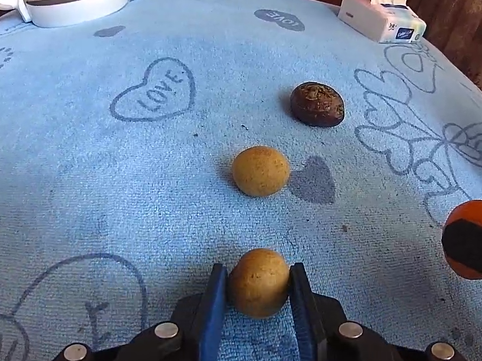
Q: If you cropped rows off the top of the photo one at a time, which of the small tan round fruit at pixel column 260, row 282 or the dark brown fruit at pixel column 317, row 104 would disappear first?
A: The dark brown fruit
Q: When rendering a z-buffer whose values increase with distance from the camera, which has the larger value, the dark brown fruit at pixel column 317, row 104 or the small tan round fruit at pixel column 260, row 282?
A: The dark brown fruit
